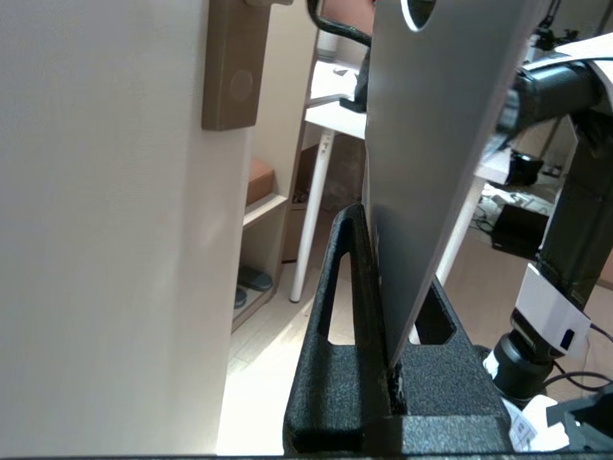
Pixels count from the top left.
How far is the spot at pixel x=88, y=203 from where the picture was taken?
1. 165.9 cm 2. 81.8 cm 3. 40.3 cm 4. 19.9 cm
Answer:
3. 40.3 cm
For this image, determine the depth of the spot at pixel x=514, y=290.
1. 344.4 cm 2. 196.5 cm
Answer:
2. 196.5 cm
What's the range from the camera to the spot at pixel x=237, y=308?
1. 214.0 cm 2. 141.9 cm
Answer:
2. 141.9 cm
Estimate the distance from the camera to the spot at pixel x=268, y=18.
1. 21.6 cm 2. 45.2 cm 3. 94.5 cm
Answer:
2. 45.2 cm
